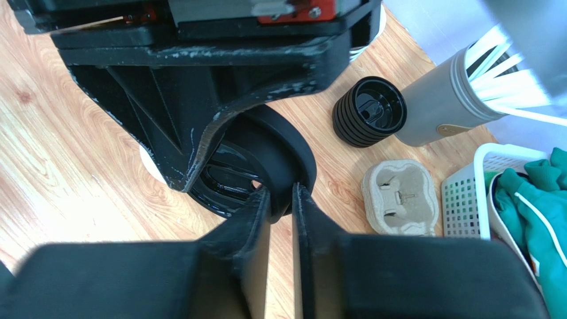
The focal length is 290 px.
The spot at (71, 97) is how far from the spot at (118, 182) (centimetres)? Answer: 12.7 cm
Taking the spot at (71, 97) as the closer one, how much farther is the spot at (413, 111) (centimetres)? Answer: 8.1 cm
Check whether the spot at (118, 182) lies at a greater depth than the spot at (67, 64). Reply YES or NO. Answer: YES
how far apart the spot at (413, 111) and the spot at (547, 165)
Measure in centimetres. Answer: 20.2 cm
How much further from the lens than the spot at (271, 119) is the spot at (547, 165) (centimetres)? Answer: 28.1 cm
